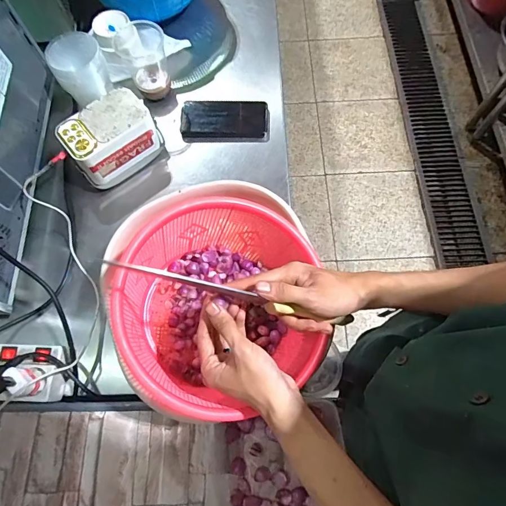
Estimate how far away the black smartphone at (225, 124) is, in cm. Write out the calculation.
Edge pixels: (180, 122), (269, 122)
Physical span parallel to the image plane ~ 17.2 cm
Span in the image = 269 - 180 = 89 px
Focal length ~ 370 px
Distance = focal length * physical span / span in the image = 370 * 17.2 / 89 = 71.5 cm
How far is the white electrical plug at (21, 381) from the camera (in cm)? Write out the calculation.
Edge pixels: (4, 380), (45, 380)
Physical span parallel to the image plane ~ 5.6 cm
Span in the image = 45 - 4 = 41 px
Distance = focal length * physical span / span in the image = 370 * 5.6 / 41 = 50.5 cm
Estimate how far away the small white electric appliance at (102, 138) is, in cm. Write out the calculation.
Edge pixels: (73, 160), (149, 110)
Physical span parallel to the image plane ~ 16.0 cm
Span in the image = sqrt((149 - 73)**2 + (160 - 110)**2) = 91 px
Distance = focal length * physical span / span in the image = 370 * 16.0 / 91 = 65.1 cm
